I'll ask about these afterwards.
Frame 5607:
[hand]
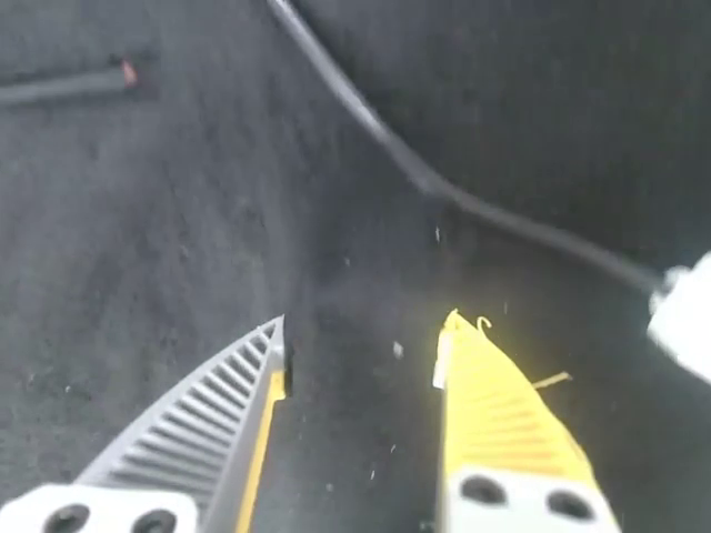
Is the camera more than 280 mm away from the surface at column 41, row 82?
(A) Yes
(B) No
B

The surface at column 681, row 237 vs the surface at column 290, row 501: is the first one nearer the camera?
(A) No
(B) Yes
B

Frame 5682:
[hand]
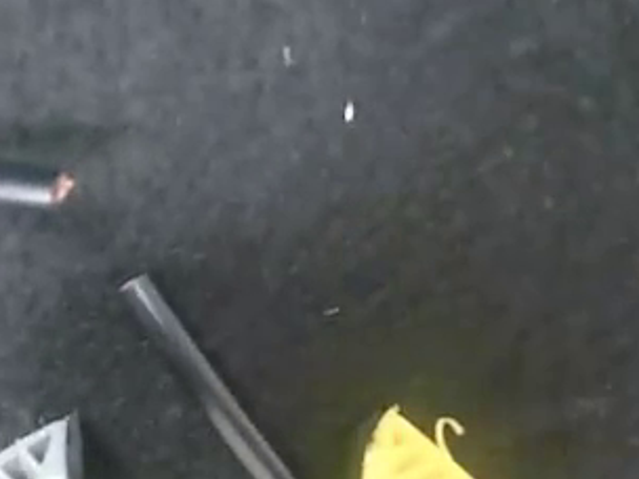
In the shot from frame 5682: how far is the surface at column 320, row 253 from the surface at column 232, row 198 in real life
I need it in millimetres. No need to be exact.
12 mm

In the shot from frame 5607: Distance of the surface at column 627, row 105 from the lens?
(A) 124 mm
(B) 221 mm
A

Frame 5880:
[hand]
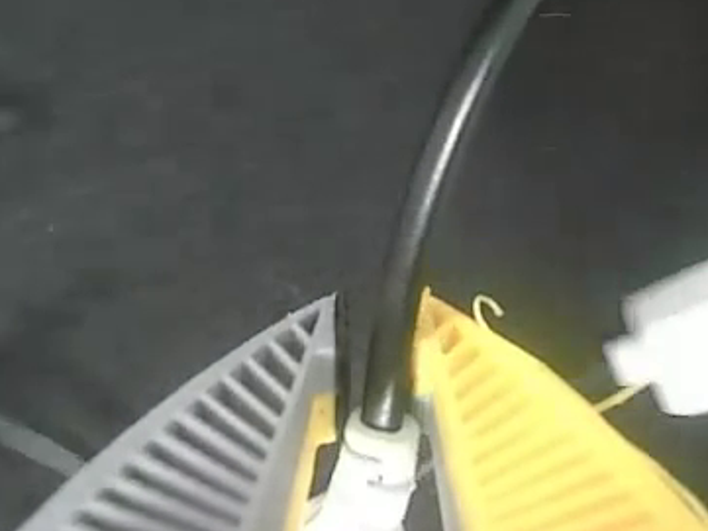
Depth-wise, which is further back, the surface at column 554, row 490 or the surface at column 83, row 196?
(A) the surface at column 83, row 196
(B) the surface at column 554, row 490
A

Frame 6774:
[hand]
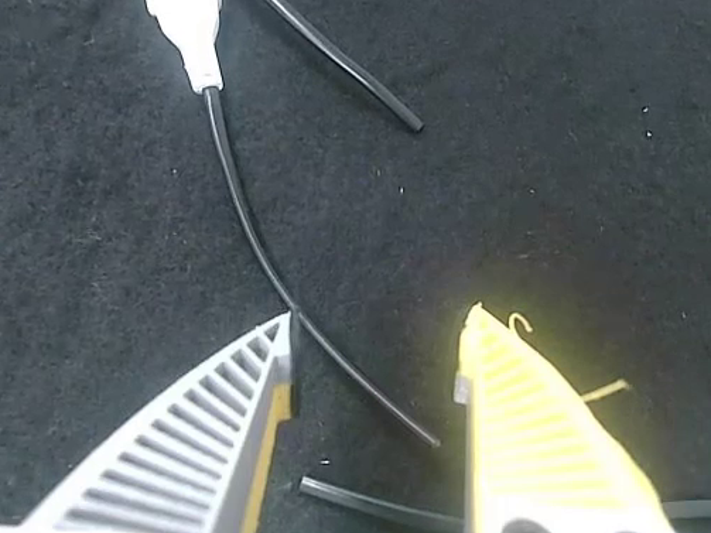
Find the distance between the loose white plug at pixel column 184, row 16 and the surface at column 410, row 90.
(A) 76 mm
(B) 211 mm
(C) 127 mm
A

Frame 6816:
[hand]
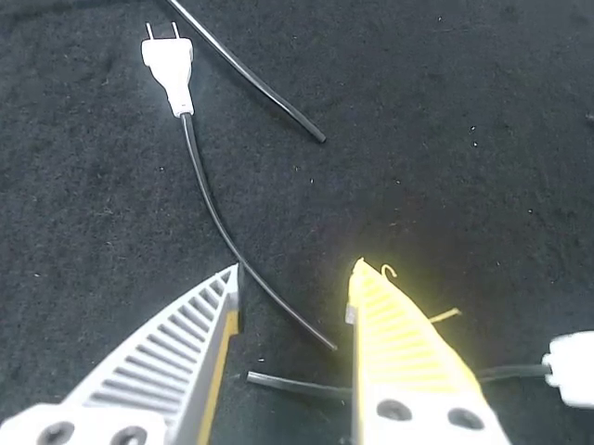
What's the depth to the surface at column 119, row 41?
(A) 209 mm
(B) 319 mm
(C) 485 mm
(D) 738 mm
A

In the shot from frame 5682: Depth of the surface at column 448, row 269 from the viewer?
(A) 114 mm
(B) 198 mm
A

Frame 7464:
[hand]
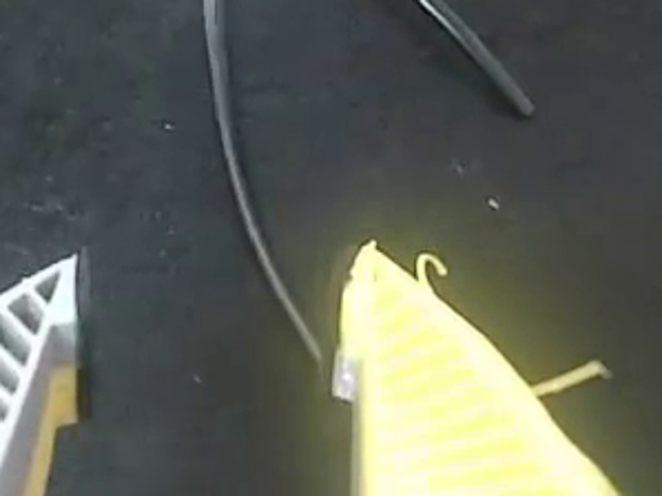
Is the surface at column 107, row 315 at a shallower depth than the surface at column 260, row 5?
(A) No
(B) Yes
B

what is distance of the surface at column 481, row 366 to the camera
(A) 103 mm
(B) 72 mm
A

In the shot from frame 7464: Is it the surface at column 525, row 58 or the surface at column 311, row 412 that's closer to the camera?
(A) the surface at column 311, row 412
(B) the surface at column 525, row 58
A

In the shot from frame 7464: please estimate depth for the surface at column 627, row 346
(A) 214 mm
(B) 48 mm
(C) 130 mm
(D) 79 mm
A

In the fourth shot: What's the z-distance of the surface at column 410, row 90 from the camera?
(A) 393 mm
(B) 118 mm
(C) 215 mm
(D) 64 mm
C

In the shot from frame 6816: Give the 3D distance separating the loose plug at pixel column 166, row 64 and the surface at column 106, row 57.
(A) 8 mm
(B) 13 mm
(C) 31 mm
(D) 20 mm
C

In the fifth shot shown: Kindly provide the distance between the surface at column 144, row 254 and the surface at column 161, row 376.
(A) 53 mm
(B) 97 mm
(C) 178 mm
B

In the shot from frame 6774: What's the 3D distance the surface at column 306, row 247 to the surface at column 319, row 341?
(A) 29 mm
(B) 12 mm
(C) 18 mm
A

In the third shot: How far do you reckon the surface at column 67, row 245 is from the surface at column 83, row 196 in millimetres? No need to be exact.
13 mm

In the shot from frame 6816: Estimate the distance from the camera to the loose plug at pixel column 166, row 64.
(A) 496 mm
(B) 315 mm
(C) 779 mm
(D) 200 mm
D

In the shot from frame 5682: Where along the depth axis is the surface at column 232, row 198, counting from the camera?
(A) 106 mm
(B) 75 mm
A

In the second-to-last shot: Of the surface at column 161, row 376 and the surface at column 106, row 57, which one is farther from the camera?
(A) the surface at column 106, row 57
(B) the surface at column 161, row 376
A

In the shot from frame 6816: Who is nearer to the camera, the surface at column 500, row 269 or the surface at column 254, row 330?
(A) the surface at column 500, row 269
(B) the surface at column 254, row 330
B

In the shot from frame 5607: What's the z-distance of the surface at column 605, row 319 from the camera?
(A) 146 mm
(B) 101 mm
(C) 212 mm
A

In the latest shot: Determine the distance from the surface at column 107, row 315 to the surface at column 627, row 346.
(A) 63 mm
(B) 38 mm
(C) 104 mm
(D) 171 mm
C

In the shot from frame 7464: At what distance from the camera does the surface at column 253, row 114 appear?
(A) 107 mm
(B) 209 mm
B

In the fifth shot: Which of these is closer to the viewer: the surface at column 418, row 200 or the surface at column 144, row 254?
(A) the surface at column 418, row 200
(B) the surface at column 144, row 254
B

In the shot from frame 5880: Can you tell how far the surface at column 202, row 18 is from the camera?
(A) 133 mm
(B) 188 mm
B

